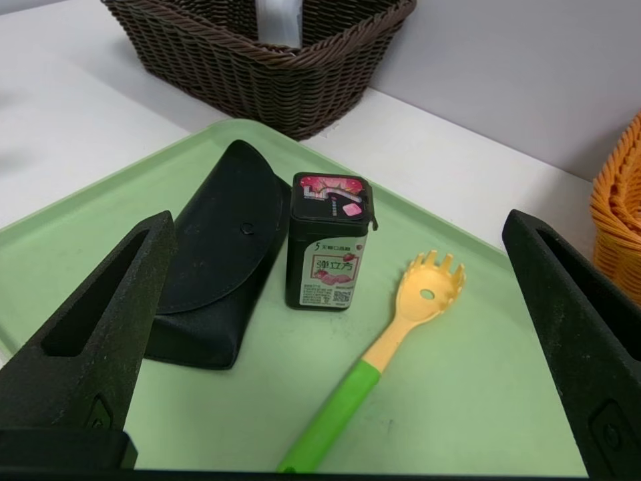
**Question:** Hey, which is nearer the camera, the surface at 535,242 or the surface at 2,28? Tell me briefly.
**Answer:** Closer: the surface at 535,242

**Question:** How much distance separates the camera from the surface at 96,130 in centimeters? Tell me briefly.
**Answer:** Somewhere near 39.9 centimeters.

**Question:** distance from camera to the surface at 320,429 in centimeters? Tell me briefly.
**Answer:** Roughly 21.3 centimeters from the viewpoint.

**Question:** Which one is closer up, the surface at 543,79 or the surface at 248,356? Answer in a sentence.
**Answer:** The surface at 248,356 is nearer the lens.

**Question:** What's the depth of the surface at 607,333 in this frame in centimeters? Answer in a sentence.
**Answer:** It's about 7.9 centimeters away.

